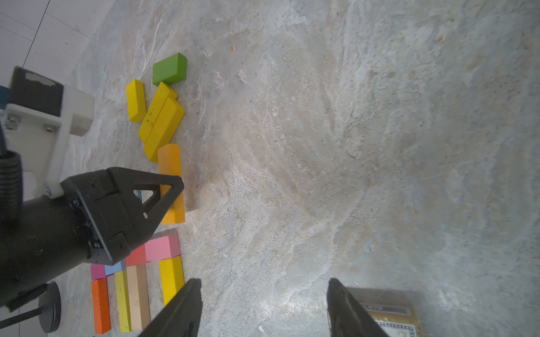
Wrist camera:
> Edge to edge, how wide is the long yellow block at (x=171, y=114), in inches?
1.3 inches wide.
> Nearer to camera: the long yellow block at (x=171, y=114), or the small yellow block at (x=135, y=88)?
The long yellow block is closest.
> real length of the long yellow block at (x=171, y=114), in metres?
Somewhere around 0.094 metres.
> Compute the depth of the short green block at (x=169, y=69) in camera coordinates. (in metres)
I'd say 0.272 metres.
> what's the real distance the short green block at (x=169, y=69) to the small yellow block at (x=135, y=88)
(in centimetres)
I get 9.3 centimetres.
